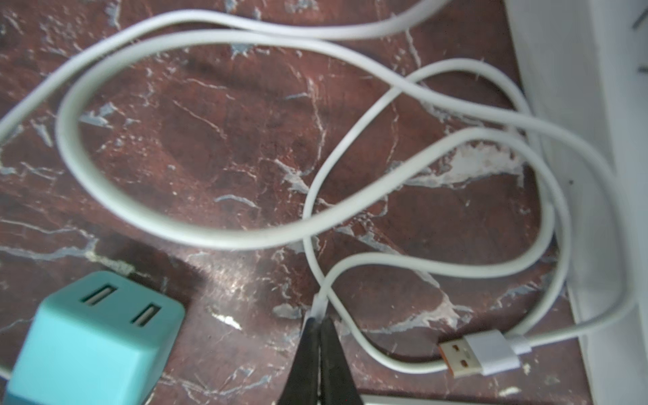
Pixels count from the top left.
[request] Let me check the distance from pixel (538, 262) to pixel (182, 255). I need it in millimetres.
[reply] 158 millimetres.
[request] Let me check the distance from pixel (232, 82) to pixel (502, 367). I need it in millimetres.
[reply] 154 millimetres.
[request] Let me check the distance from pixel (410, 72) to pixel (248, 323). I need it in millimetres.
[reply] 120 millimetres.
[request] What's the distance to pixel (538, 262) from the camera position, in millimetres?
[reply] 103 millimetres.
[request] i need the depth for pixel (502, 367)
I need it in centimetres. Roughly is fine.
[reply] 10 centimetres.
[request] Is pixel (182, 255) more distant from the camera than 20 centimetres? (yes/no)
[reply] No.
